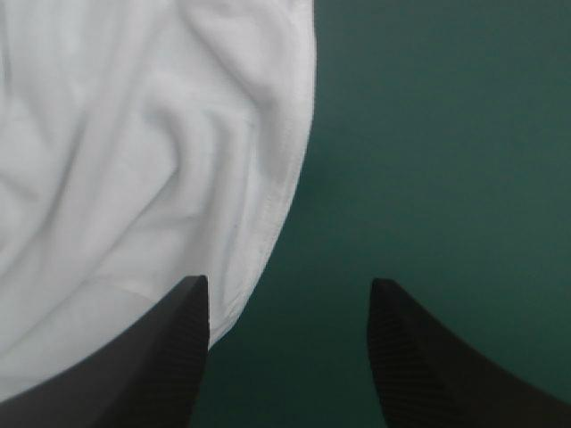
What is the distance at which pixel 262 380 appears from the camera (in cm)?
22.4

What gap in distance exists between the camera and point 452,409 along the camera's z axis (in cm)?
6.7

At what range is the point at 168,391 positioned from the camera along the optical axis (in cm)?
8.7

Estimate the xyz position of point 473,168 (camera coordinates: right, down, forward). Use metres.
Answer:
(0.092, -0.012, 0.215)

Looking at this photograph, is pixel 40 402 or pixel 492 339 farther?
pixel 492 339

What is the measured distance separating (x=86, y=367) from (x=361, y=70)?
0.17 metres

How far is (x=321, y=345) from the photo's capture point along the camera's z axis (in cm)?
22.3

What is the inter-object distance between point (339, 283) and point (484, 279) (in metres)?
0.07

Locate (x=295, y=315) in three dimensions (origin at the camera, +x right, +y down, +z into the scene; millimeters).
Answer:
(6, 60, 219)

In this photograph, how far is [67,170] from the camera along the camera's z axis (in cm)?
18.9

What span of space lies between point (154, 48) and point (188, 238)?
0.08 meters

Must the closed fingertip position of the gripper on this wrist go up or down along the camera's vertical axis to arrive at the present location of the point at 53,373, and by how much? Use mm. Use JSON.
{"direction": "down", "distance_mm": 51}

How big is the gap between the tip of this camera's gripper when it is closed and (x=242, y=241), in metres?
0.09

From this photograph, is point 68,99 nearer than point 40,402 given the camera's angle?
No

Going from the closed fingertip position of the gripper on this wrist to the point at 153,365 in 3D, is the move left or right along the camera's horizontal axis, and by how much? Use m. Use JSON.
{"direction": "left", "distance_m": 0.024}

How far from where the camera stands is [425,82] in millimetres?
206

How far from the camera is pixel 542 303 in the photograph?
23.0 centimetres

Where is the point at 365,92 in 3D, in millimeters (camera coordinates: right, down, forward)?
(37, -47, 204)

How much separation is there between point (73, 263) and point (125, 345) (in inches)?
5.13

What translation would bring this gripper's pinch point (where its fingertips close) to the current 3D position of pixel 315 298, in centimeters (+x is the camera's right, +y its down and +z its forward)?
(1.4, 2.0, 9.6)

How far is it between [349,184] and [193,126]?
7.7 cm

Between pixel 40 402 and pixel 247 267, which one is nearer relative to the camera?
pixel 40 402

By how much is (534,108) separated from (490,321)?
0.358 feet

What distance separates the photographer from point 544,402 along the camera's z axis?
0.07 metres

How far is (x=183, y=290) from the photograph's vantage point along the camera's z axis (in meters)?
0.11
